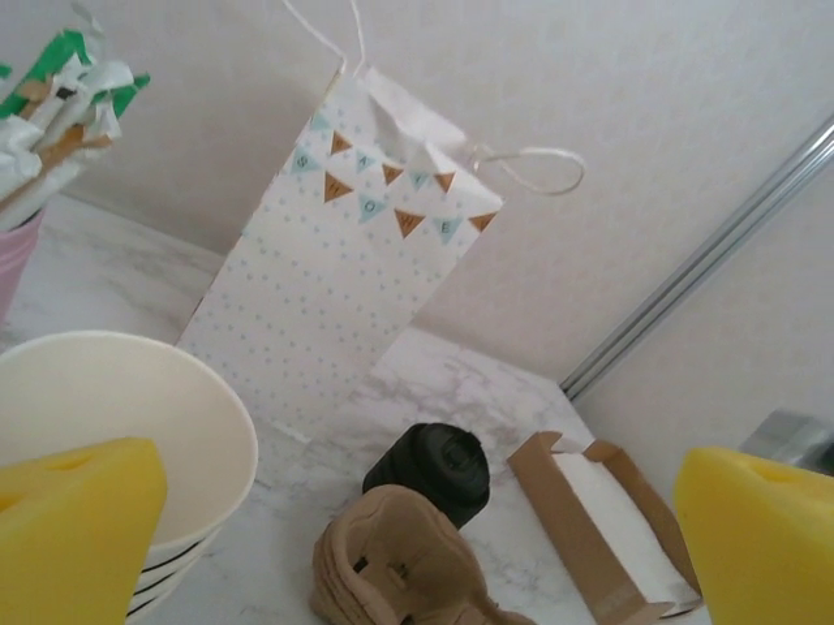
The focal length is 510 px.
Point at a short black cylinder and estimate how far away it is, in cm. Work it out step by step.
Location: (430, 472)
Opposite edges: (387, 451), (490, 489)
Span in pixels = sqrt((490 - 387)^2 + (489 - 451)^2) = 110 px
Actual span: about 9.2 cm
Distance = focal length * actual span / span in pixels = 510 * 9.2 / 110 = 42.7 cm
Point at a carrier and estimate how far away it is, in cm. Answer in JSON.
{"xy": [391, 573], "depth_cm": 35.2}
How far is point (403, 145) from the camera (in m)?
0.271
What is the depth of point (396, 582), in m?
0.349
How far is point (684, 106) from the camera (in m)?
0.666
